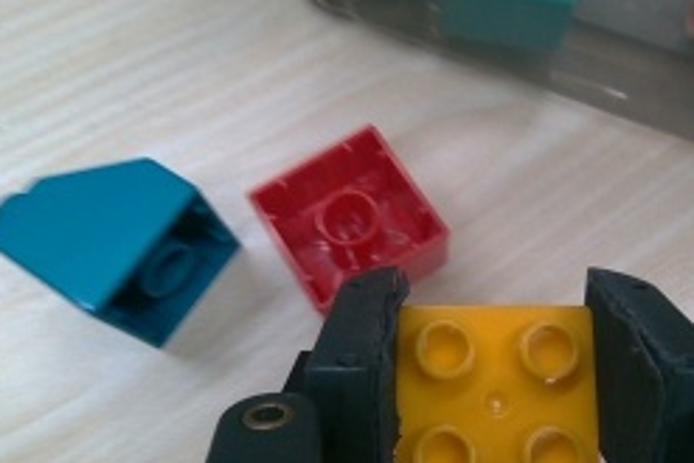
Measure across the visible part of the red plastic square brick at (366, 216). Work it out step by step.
True span ≈ 3.1 cm
Edges: (291, 262), (416, 187)
Apparent span = √((416 − 291)² + (262 − 187)²) = 146 px
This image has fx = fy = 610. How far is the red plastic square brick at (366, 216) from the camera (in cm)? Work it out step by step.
Depth = focal length × true span / apparent span = 610 × 3.1 / 146 = 13.0 cm
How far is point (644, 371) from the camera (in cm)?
7.5
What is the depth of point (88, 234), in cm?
11.8
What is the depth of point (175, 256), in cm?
12.9
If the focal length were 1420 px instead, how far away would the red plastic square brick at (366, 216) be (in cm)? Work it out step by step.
Depth = focal length × true span / apparent span = 1420 × 3.1 / 146 = 30.2 cm
